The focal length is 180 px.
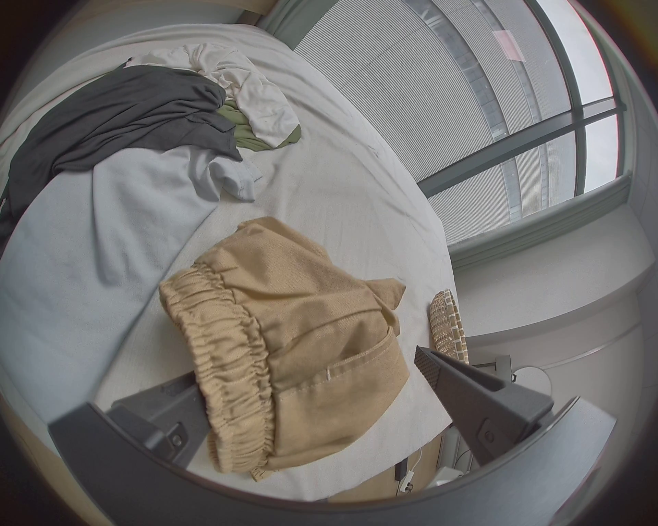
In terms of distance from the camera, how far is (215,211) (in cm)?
18.0

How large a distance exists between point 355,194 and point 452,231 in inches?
62.23

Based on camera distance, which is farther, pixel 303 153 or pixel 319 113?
pixel 319 113

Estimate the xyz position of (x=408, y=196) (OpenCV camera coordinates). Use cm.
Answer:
(38.0, -31.5, 77.0)

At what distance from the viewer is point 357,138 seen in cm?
56.8

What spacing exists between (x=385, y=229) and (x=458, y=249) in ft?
5.017

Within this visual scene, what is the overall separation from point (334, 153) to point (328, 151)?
2.4 cm

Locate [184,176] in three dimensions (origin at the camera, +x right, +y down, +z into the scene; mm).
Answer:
(-154, -92, 146)

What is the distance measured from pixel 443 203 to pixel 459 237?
0.478m

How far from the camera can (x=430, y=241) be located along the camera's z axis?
811 millimetres

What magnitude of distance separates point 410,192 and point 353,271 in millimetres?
775

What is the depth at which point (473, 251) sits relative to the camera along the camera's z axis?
1.455 m

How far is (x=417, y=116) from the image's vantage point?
873mm

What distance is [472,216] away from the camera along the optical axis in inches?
50.88

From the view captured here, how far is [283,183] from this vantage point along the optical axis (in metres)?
0.264

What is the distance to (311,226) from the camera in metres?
0.277

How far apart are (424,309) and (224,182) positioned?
1.872ft

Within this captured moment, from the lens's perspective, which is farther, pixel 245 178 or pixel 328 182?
pixel 328 182

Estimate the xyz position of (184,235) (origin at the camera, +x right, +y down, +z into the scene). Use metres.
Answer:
(-0.143, -0.028, 0.146)

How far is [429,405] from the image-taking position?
378 millimetres

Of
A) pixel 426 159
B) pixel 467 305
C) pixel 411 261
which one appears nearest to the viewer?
pixel 411 261

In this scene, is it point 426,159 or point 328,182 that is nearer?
point 328,182

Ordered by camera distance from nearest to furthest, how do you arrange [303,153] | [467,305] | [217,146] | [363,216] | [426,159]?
[217,146]
[303,153]
[363,216]
[426,159]
[467,305]
